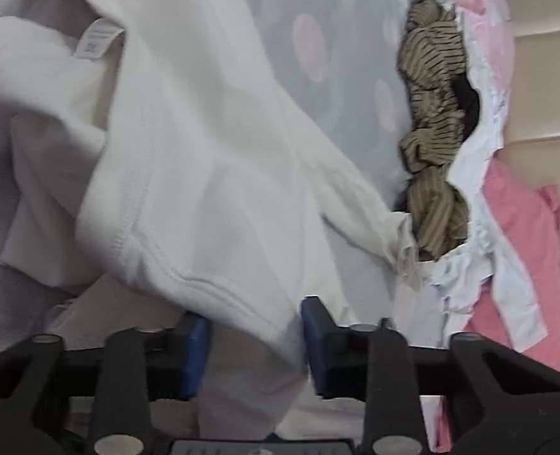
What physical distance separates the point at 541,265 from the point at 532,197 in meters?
0.190

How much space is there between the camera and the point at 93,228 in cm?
13.3

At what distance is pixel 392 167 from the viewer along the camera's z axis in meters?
0.584

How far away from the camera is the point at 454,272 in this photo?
26.96 inches

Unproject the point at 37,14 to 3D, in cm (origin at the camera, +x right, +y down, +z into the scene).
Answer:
(-12.4, -10.8, 20.3)

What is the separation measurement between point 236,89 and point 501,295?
761 millimetres

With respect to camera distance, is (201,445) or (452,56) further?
(452,56)

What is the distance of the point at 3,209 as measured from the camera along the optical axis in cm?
19.3

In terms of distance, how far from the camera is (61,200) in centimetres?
16.6

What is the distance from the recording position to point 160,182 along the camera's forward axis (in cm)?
15.0

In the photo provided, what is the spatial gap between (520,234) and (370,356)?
0.905 m

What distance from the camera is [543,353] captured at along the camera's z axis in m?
0.779

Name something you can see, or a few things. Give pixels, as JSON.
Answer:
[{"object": "shirt", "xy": [194, 128]}]

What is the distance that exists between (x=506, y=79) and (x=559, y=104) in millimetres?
183

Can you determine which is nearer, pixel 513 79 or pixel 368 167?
pixel 368 167

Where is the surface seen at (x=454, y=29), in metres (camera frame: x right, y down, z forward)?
(0.295, -0.324, 0.705)

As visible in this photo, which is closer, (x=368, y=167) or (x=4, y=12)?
(x=4, y=12)

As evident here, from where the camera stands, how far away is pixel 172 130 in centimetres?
16.4
